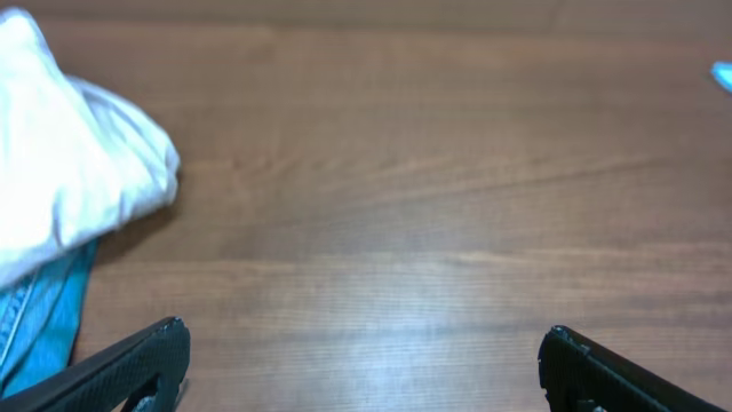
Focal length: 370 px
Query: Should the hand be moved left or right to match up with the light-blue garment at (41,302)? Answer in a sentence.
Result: From the hand's current position, the light-blue garment at (41,302) is to the left.
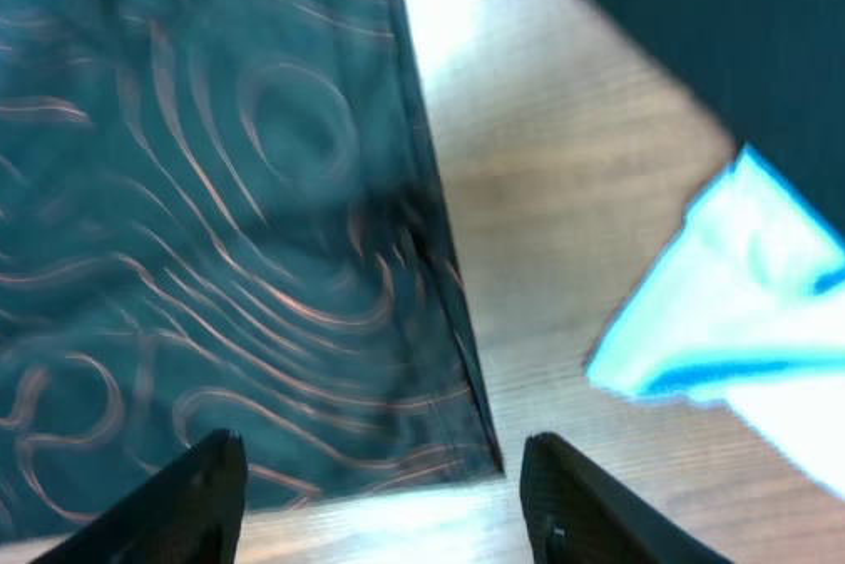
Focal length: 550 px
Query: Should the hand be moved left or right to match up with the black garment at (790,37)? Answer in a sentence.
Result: From the hand's current position, the black garment at (790,37) is to the right.
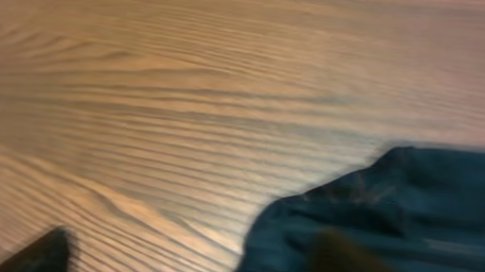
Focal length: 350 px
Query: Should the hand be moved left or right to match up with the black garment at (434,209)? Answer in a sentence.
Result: From the hand's current position, the black garment at (434,209) is to the right.
